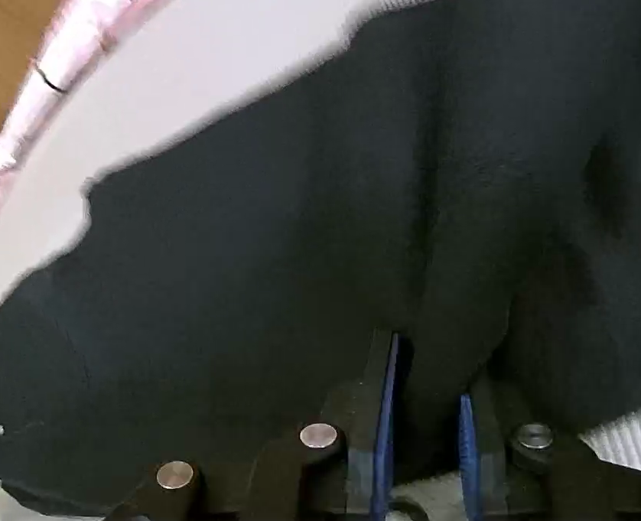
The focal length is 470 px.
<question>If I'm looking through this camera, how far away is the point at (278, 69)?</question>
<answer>It's 0.260 m away.</answer>
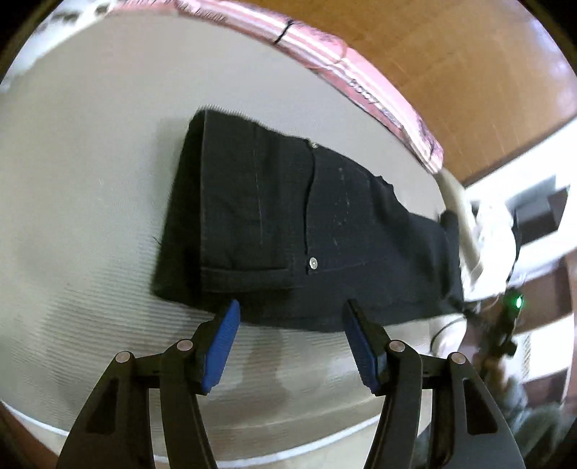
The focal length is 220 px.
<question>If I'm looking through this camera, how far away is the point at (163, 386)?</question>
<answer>It's 0.051 m away.</answer>
